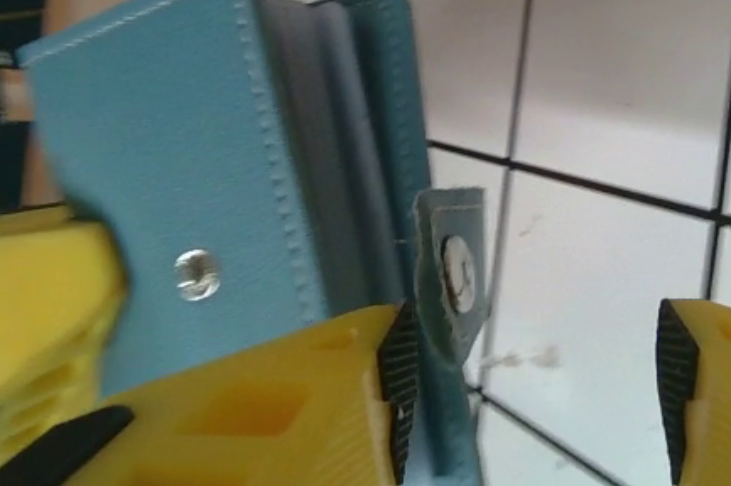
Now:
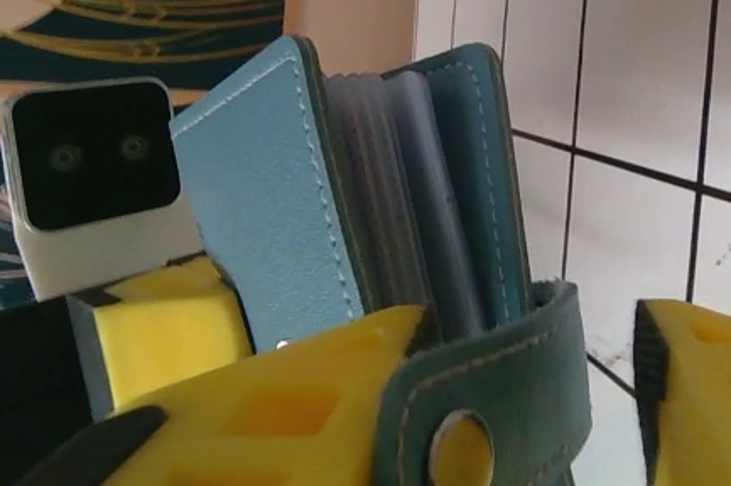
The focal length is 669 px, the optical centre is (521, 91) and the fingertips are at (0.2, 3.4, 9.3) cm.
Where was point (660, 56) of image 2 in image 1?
[477, 39]
